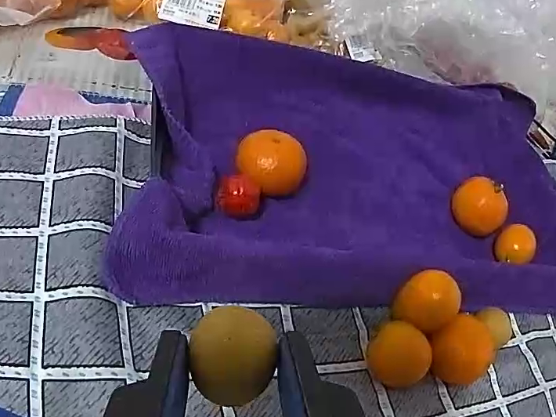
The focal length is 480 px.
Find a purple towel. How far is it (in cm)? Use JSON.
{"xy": [389, 143], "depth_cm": 36.5}
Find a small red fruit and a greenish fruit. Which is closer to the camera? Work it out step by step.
Small red fruit: at (237, 197), depth ≈ 25.8 cm
Greenish fruit: at (232, 345), depth ≈ 10.9 cm
Compare the depths: 10.9 < 25.8
Answer: greenish fruit
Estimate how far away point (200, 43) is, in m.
0.337
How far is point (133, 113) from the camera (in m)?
0.307
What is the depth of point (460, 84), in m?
0.441
